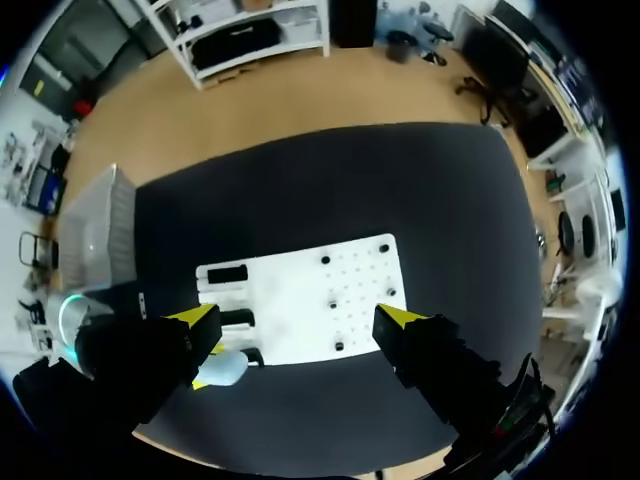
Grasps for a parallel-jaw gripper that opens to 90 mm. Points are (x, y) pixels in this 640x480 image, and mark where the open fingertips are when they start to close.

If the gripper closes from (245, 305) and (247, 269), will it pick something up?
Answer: No

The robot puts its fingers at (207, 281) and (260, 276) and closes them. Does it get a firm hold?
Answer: Yes

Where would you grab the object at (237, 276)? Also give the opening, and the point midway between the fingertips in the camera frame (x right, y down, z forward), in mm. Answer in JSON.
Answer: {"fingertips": [[230, 260], [233, 289]], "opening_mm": 42, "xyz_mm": [-105, 59, 284]}

